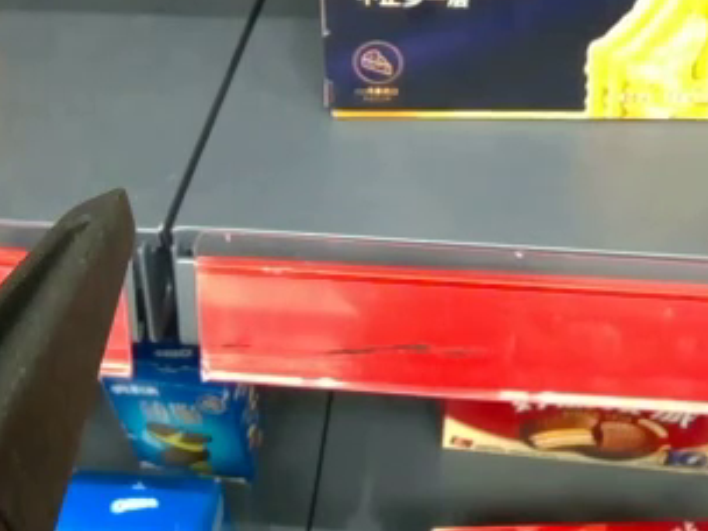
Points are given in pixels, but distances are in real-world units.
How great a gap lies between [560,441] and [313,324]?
42.2 cm

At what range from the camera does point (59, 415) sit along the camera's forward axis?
94mm

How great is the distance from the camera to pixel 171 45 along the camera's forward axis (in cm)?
30.7

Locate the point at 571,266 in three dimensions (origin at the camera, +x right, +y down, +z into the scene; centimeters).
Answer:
(6.3, 0.0, 21.8)

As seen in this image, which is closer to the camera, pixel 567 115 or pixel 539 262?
pixel 539 262

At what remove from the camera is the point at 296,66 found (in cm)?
29.3

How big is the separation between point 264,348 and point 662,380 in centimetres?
12.0

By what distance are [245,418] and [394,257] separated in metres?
0.379

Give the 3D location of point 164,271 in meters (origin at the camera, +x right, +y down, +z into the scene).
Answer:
(-0.059, 0.002, 0.239)

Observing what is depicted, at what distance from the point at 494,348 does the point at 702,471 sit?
458 mm

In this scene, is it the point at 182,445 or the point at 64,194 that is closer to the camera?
the point at 64,194

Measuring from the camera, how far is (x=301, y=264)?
0.227 m

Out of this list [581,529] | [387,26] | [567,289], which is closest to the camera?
[567,289]

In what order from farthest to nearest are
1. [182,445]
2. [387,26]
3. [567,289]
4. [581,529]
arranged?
[182,445] → [581,529] → [387,26] → [567,289]

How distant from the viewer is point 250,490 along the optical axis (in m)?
0.607

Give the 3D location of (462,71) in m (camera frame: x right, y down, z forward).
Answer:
(0.036, -0.065, 0.250)

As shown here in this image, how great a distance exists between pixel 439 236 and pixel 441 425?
440 mm

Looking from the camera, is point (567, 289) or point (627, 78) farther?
point (627, 78)

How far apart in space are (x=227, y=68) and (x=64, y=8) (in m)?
0.092

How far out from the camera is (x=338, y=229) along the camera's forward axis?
229 millimetres

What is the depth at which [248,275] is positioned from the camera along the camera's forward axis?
0.226 meters

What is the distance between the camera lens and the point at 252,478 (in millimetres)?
606

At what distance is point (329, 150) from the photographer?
256 mm
